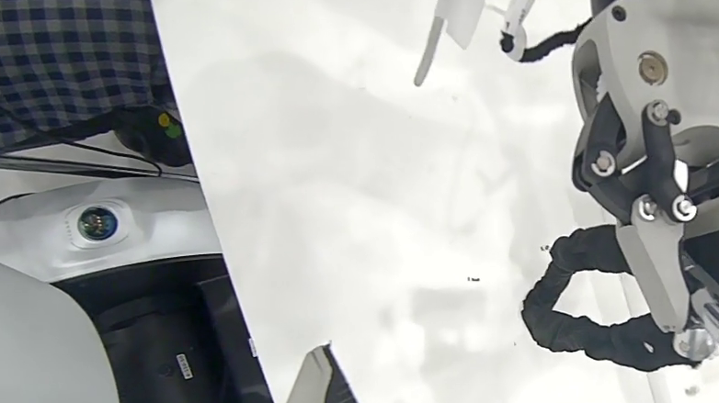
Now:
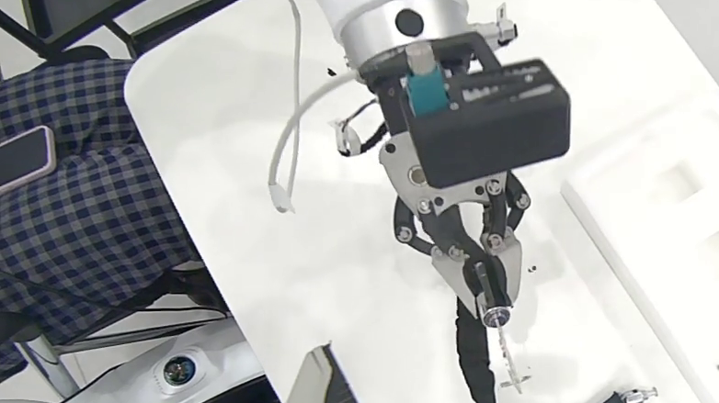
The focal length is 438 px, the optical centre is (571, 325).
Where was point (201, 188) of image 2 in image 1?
[200, 37]
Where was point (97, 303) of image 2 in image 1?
[23, 123]
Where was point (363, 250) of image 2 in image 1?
[375, 172]
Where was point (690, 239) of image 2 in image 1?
hidden
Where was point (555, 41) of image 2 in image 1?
hidden
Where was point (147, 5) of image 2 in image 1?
out of view
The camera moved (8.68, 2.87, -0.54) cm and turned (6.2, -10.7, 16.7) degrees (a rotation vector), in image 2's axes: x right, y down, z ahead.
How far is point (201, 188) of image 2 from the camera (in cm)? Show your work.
Match in image 1: (200, 37)
Lens distortion: too large to triangulate
Depth ~ 46.0 cm
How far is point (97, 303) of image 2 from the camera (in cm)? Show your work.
Match in image 1: (23, 123)
Lens distortion: too large to triangulate
Depth ~ 55.3 cm
